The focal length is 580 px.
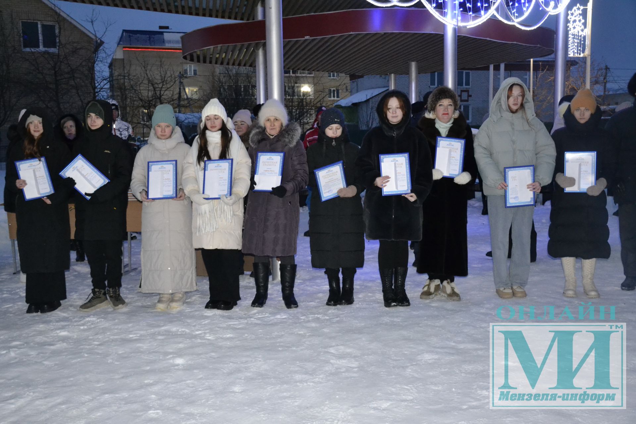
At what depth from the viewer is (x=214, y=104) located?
5.54m

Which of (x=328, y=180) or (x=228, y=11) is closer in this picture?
(x=328, y=180)

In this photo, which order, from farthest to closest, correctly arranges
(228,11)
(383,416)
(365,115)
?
(365,115) → (228,11) → (383,416)

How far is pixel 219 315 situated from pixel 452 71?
641 cm

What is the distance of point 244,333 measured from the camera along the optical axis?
4887 millimetres

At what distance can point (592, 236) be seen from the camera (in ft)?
19.0

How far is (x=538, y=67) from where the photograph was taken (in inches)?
1625

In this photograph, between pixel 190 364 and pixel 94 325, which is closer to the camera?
pixel 190 364

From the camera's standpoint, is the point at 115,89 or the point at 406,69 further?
the point at 115,89

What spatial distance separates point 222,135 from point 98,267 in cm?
183

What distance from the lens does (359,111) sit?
135 ft

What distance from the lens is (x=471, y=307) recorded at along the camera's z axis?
5539mm

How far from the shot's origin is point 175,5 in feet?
32.2

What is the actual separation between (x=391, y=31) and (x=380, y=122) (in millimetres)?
4445

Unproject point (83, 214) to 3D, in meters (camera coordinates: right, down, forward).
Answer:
(-2.27, 0.03, 5.64)

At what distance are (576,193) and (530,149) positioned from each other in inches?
27.5

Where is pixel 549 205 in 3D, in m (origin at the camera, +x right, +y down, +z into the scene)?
(5.19, -0.14, 13.04)

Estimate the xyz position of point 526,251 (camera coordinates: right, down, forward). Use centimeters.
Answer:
(210, 40, 586)

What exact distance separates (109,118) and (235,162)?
4.29 feet

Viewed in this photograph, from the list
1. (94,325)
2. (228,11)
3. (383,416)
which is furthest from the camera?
(228,11)

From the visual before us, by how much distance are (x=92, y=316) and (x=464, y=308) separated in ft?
11.5

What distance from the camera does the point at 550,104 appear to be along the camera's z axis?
4409 cm

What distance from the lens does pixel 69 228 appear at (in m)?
5.86
